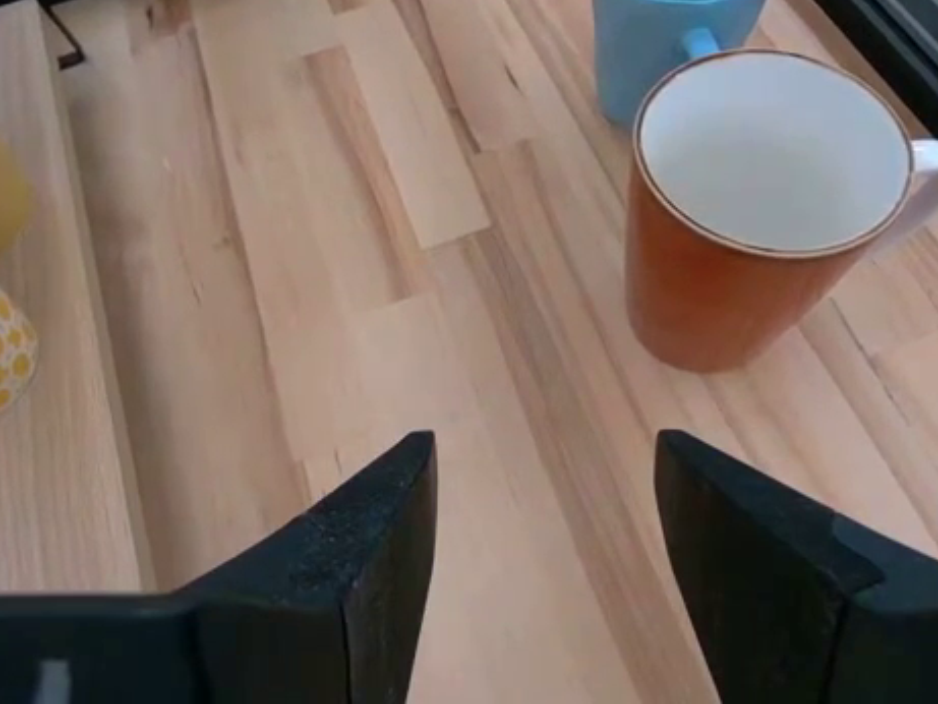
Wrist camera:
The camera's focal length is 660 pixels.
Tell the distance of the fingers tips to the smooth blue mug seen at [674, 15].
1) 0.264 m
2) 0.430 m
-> 1
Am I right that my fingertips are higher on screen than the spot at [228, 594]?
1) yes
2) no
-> 1
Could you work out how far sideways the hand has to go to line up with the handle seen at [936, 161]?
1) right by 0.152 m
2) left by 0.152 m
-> 1
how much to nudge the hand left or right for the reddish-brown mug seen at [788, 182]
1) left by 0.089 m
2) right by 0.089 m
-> 2
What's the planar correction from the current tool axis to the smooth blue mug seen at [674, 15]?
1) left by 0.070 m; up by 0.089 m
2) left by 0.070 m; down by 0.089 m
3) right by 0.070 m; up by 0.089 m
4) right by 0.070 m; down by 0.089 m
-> 3
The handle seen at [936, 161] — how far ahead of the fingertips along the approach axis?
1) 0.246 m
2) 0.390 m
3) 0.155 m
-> 3
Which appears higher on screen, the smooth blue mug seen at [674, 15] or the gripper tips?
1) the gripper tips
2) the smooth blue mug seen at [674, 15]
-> 2
